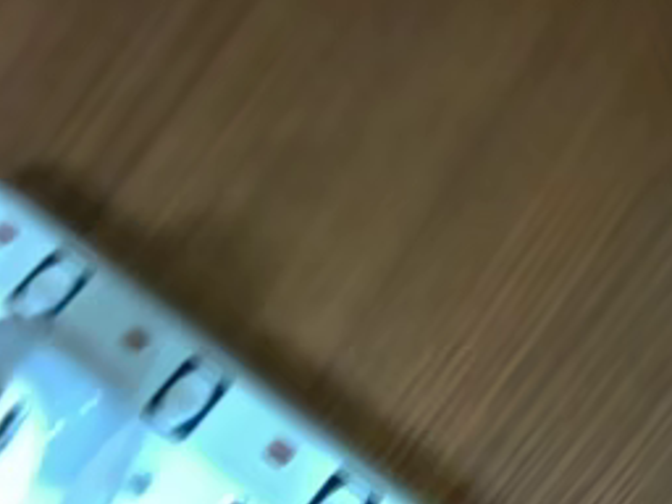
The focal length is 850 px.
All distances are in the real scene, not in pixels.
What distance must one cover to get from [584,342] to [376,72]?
10.4 centimetres

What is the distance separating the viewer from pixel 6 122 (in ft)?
0.997

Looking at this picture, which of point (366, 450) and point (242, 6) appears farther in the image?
point (242, 6)

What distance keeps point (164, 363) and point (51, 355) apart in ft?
0.119

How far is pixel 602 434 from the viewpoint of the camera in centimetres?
23.4

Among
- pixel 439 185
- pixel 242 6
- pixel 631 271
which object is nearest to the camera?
pixel 631 271

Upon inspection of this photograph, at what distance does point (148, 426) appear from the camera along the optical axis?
0.248 metres

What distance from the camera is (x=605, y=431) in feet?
0.766

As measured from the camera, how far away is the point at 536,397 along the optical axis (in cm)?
24.1

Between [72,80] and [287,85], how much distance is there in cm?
7.4

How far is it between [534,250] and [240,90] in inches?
4.19

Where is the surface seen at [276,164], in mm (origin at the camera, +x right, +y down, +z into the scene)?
(-17, -27, 274)

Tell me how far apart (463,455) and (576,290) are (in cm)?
5.9

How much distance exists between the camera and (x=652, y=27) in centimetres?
24.5

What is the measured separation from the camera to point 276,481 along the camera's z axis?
237 millimetres

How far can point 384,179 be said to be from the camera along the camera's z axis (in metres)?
0.263

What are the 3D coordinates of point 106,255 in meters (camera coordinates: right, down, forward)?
(-0.072, 0.002, 0.286)

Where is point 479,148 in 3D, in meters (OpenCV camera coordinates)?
(0.044, -0.031, 0.256)

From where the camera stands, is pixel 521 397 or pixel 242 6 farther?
pixel 242 6

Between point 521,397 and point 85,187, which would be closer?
point 521,397

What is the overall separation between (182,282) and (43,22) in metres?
0.102

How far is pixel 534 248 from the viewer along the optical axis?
247mm

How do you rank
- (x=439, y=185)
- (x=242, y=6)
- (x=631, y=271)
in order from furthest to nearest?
1. (x=242, y=6)
2. (x=439, y=185)
3. (x=631, y=271)
